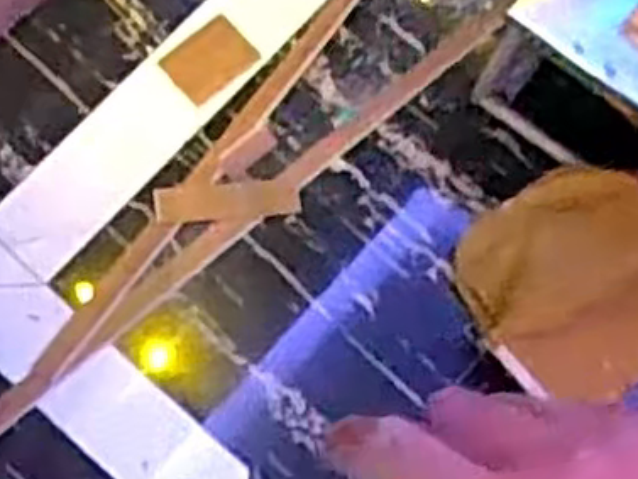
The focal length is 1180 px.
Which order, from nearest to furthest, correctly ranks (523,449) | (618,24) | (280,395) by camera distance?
1. (523,449)
2. (618,24)
3. (280,395)

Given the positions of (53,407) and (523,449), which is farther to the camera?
(53,407)

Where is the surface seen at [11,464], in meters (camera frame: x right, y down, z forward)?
(-0.358, 0.262, 1.336)

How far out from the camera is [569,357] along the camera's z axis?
4.670 feet

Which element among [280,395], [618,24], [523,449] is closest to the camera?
[523,449]

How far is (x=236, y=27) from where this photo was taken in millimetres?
1487

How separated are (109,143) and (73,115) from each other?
5.6 centimetres

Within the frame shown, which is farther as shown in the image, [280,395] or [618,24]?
[280,395]

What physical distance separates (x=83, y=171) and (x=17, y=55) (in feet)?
0.541

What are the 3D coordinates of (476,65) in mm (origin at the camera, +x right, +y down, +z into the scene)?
(192, -213, 1479)

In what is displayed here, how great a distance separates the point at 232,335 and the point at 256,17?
40.3cm

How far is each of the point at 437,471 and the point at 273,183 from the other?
3.705ft

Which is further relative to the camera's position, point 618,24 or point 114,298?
point 114,298

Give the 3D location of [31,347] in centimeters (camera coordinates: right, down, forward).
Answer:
(-34.0, 12.8, 136.7)

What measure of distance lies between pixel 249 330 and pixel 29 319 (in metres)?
0.265

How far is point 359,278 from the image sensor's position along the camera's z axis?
1441mm

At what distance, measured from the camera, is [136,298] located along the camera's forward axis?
1414 millimetres

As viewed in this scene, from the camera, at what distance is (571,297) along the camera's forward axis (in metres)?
1.431

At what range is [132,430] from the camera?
1.374 meters

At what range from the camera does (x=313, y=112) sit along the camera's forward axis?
147.8cm

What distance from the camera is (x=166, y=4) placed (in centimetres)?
148.5

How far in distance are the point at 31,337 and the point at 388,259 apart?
44.2 cm

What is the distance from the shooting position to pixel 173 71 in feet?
4.821
